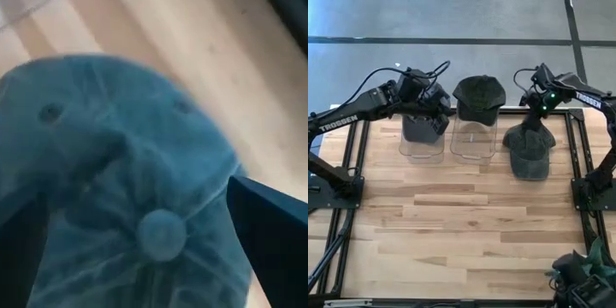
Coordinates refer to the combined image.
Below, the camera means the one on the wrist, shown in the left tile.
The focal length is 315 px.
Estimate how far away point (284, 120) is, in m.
0.184
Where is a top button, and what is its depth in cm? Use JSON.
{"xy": [160, 233], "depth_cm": 11.2}
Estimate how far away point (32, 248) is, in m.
0.086
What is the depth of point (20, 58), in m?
0.219
